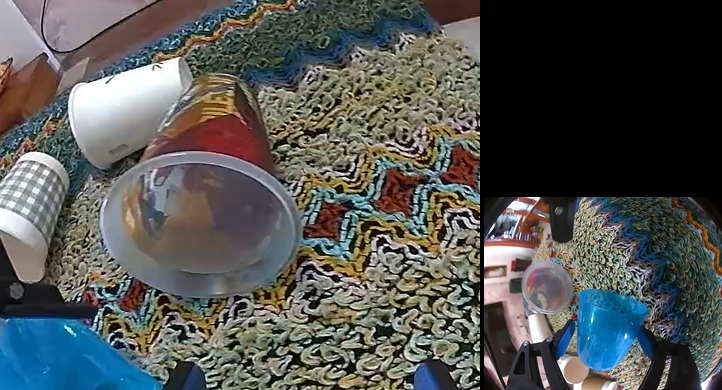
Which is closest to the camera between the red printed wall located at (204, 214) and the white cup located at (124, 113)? the red printed wall
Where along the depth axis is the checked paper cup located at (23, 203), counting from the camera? 27.5 cm
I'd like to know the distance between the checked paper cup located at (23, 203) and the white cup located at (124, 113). 9.7 cm
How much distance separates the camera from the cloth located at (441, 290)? 16.8 cm
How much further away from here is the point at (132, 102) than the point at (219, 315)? 8.0 cm
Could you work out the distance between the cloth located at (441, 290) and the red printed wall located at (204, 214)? 13.3 cm
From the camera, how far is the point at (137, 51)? 47.5 cm
